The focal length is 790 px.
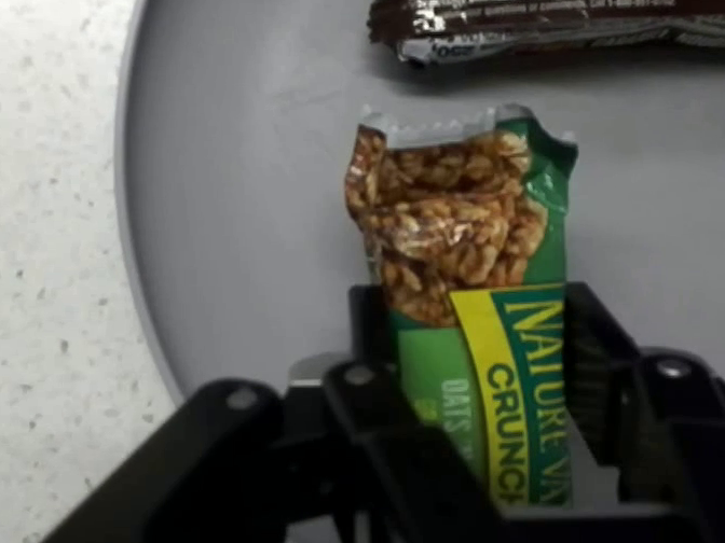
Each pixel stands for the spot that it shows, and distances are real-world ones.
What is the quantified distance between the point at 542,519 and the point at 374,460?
0.068ft

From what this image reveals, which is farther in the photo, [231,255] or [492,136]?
[231,255]

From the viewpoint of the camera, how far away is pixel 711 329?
0.705 feet

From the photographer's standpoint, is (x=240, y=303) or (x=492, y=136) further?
(x=240, y=303)

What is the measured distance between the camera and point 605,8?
0.180 meters

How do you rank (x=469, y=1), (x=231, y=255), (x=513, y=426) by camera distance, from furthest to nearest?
(x=231, y=255) > (x=469, y=1) > (x=513, y=426)

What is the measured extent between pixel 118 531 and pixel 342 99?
0.138 metres

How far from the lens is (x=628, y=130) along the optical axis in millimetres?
212

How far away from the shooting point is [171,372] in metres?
0.189

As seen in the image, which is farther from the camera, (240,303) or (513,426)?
(240,303)

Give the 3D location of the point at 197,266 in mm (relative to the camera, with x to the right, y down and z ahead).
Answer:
(-42, -1, 197)

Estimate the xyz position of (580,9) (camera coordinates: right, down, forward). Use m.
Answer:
(0.049, -0.060, 0.180)

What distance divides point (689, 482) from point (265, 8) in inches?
6.13

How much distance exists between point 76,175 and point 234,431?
0.117 meters

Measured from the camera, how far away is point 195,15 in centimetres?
19.5

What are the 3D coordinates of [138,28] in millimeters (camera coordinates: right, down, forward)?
(-54, -59, 186)

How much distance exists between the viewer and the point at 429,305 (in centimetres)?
15.5

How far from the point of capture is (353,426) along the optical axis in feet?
0.364

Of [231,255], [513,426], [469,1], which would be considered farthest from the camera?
[231,255]

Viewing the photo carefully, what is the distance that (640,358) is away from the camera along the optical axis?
5.26 inches

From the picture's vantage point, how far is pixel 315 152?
0.670ft

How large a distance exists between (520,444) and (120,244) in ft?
0.376
